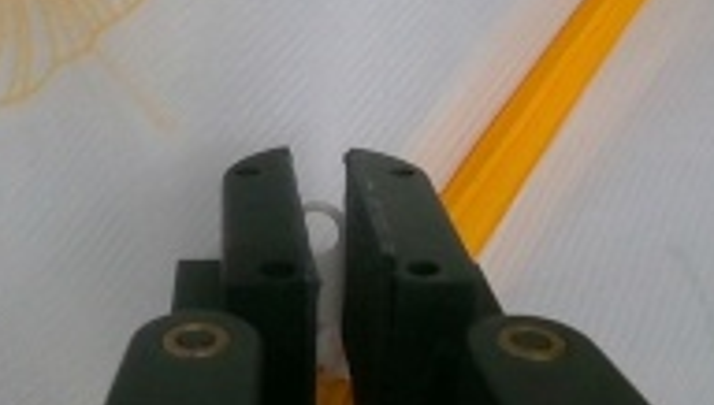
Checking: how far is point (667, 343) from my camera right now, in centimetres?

13.6 centimetres

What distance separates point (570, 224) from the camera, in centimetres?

13.8 centimetres

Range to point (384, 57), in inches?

5.5 inches

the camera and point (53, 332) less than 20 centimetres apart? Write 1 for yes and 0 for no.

1

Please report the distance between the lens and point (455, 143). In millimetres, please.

138 millimetres

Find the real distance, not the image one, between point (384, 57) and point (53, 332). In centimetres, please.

7.0 centimetres

